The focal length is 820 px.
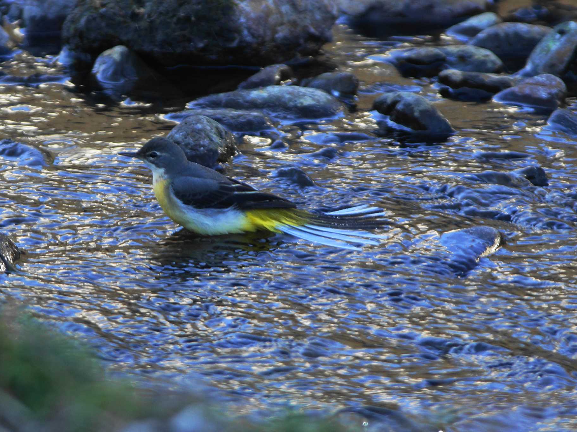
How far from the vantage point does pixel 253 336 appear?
205 inches

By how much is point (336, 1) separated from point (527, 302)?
885 centimetres

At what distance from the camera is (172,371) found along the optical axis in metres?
4.70

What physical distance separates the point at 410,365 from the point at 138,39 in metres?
7.47

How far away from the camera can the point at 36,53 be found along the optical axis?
11.7m

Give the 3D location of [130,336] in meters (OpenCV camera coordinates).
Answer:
(-1.00, 0.76, 5.15)

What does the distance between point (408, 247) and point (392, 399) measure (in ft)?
7.00

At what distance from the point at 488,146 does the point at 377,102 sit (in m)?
1.64

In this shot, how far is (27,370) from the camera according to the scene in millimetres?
1848

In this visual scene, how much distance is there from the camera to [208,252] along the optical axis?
664cm

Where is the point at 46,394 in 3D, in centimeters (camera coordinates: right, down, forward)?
(-55, 40, 184)

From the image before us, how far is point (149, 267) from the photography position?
621cm

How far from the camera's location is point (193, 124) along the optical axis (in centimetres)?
845

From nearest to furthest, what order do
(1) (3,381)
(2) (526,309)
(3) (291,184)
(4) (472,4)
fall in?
(1) (3,381) < (2) (526,309) < (3) (291,184) < (4) (472,4)

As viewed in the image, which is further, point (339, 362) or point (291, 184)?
point (291, 184)

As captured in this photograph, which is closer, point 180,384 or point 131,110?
point 180,384

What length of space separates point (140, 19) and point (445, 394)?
8.00 m

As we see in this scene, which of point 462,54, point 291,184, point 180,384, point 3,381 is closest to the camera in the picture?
point 3,381

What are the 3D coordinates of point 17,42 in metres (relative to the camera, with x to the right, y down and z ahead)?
(-4.04, -2.60, 12.16)

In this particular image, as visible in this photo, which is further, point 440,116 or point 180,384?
point 440,116

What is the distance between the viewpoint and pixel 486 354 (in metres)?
5.01

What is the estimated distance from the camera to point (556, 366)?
4862mm

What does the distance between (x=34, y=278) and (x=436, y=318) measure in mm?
2833
